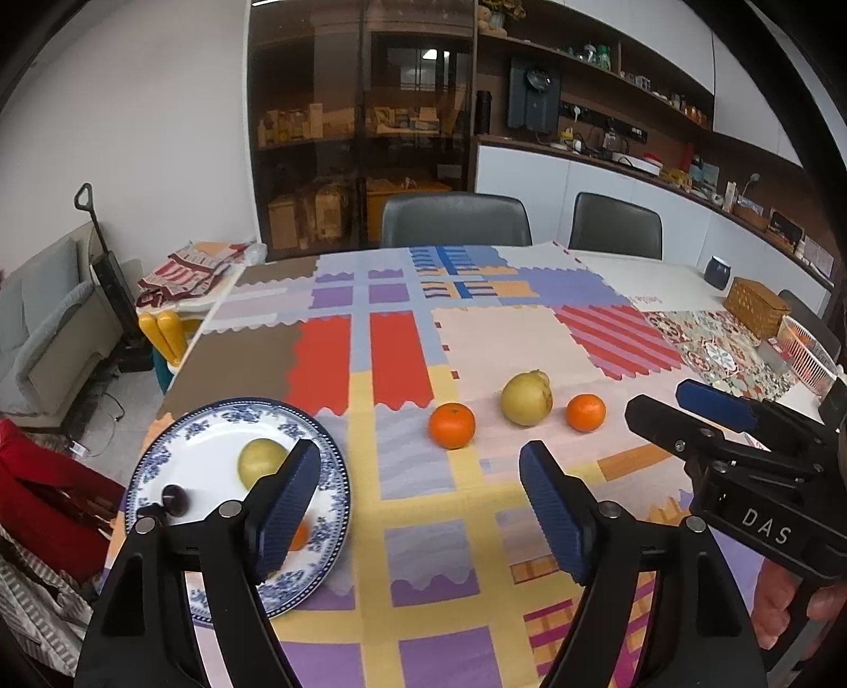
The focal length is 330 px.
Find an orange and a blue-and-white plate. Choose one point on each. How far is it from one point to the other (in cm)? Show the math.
Orange: pixel (451, 424), depth ≈ 26.6 cm
Blue-and-white plate: pixel (195, 454), depth ≈ 24.8 cm
Offset in the image plane ≈ 24.3 cm
Depth offset = 26.6 - 24.8 = 1.8 cm
Straight-line distance = √(offset in the image plane² + depth offset²) = √(24.3² + 1.8²) = 24.4 cm
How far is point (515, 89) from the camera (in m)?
1.067
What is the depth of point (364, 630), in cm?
15.8
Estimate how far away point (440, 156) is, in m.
1.211
